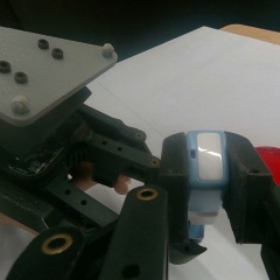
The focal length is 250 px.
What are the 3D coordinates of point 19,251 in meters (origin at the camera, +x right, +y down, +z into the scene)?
(-0.106, 0.100, 0.247)

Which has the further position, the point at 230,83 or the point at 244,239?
the point at 230,83

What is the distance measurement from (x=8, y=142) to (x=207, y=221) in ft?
0.300

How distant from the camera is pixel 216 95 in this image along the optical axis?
35.5 centimetres

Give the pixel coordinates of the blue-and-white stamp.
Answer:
(209, 169)

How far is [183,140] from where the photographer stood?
0.305 feet

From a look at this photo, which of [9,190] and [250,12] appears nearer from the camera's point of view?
[9,190]

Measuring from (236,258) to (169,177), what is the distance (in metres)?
0.150

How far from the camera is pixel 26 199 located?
0.417 feet

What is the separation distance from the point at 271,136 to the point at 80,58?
231 millimetres

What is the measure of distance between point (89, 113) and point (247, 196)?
4.72 inches

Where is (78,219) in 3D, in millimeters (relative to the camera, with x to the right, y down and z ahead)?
(-30, 41, 135)

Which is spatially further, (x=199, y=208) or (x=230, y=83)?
(x=230, y=83)

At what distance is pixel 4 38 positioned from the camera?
10.9 cm

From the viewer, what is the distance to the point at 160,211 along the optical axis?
62 mm

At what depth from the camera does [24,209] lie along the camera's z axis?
0.411ft

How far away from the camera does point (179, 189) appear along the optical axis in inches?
2.91

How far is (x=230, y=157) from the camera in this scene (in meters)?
0.083
